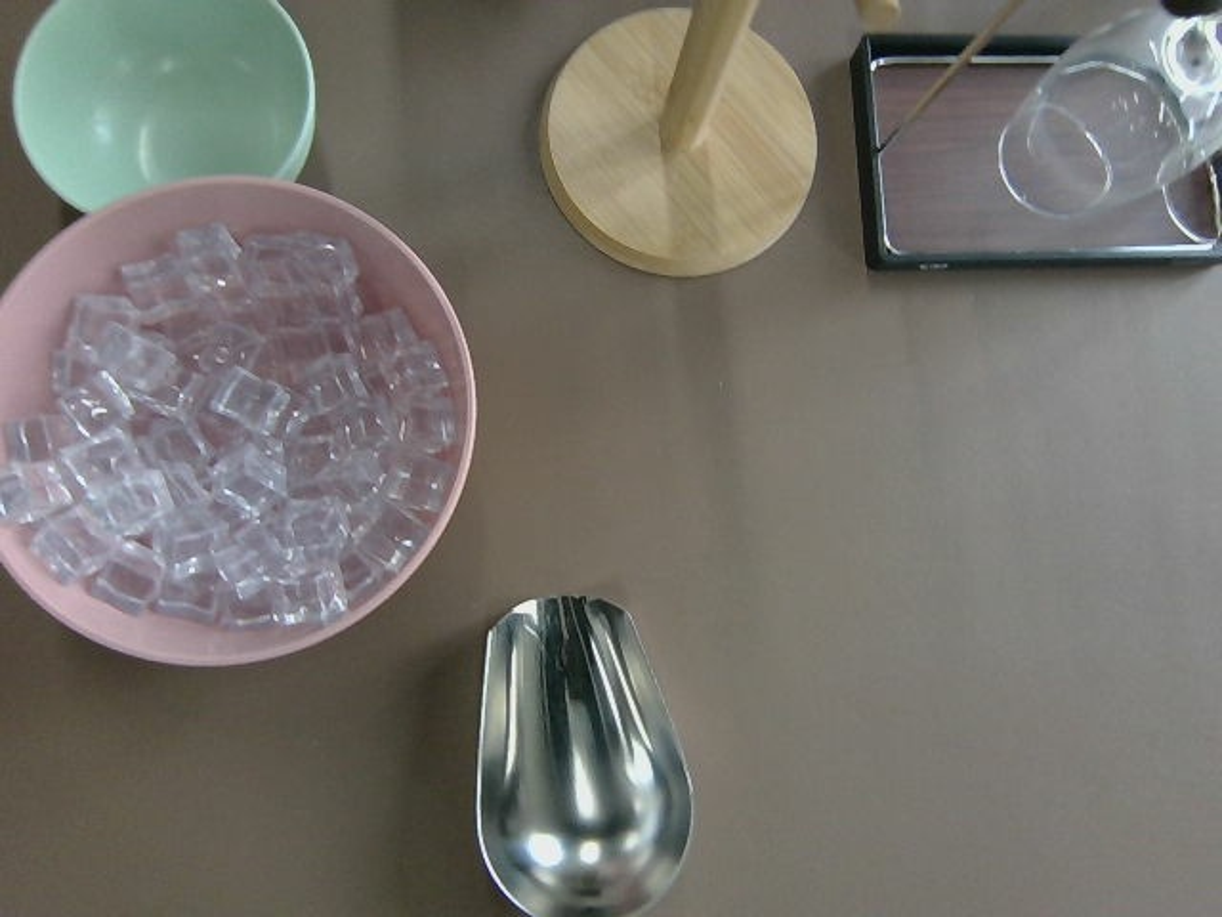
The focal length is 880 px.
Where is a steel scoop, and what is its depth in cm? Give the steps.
Location: (583, 788)
Edges: (480, 756), (682, 756)
Apparent size = 682 - 480 = 202 px
Real size ≈ 9.7 cm
Distance from the camera = focal length * real size / apparent size = 880 * 9.7 / 202 = 42.3 cm
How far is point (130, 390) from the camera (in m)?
0.392
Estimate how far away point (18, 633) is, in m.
0.430
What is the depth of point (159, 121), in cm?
46.3
